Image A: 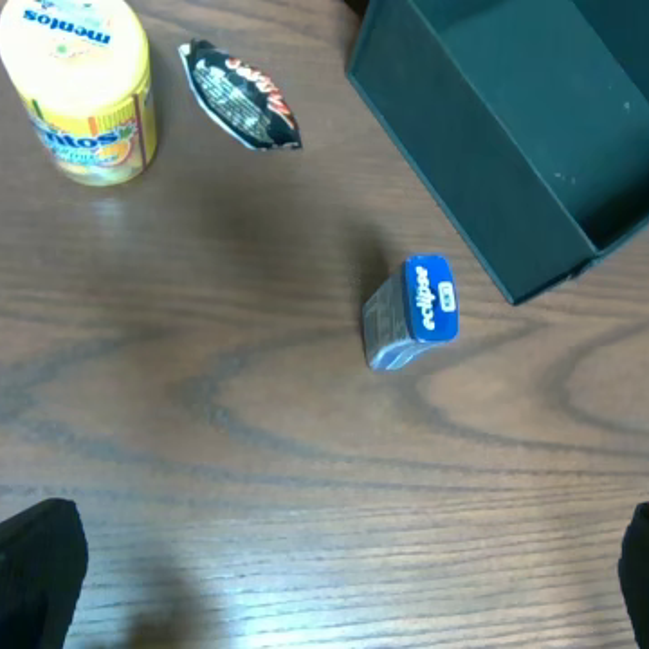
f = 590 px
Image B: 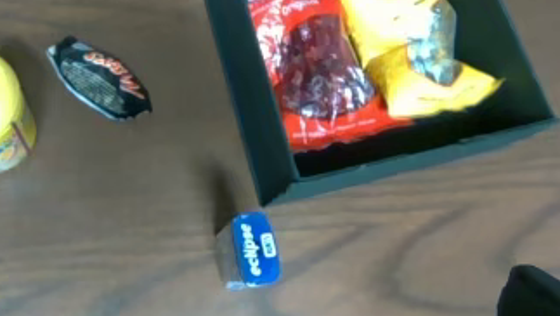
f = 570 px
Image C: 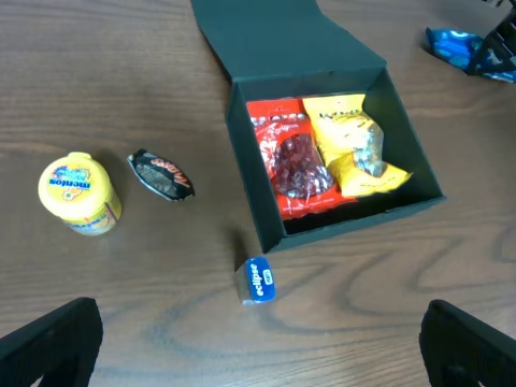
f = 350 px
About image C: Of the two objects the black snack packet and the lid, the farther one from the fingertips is the black snack packet.
